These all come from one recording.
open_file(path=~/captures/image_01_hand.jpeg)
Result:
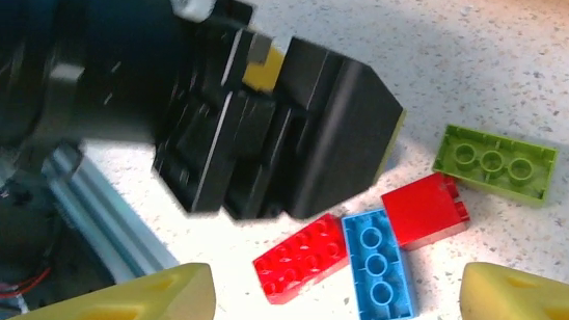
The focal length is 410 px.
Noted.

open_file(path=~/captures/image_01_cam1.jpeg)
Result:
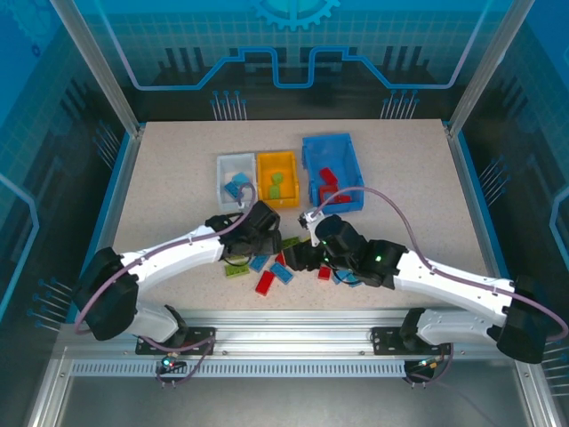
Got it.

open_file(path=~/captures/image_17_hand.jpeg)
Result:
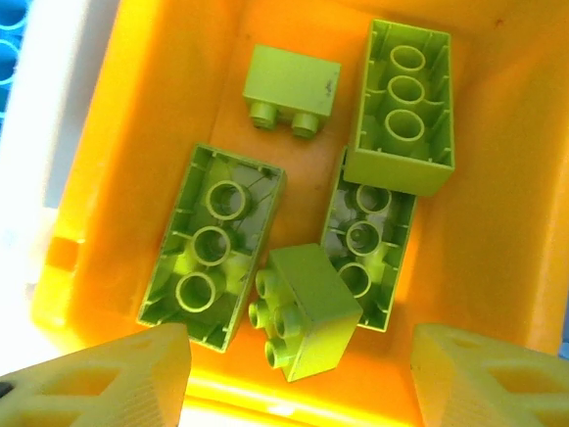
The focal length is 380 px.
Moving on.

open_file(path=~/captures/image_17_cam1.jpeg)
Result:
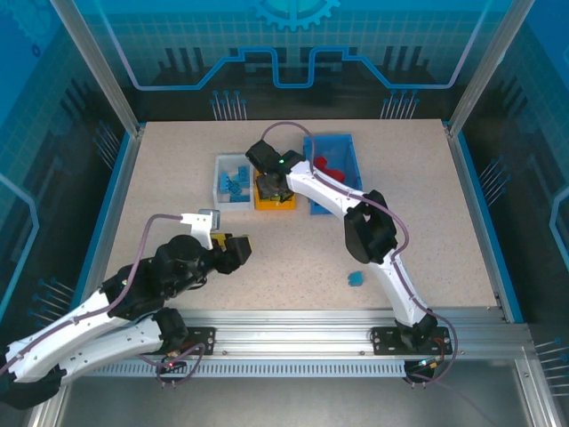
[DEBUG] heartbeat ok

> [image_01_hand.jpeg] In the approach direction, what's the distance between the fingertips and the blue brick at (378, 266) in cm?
11.5
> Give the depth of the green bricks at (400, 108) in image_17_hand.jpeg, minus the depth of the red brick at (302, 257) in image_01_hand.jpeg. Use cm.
-13.0
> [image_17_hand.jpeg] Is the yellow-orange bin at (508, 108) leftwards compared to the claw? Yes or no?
no
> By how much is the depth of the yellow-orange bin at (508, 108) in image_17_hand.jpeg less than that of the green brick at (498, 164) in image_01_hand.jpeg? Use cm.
11.4
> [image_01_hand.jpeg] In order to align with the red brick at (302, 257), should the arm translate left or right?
left
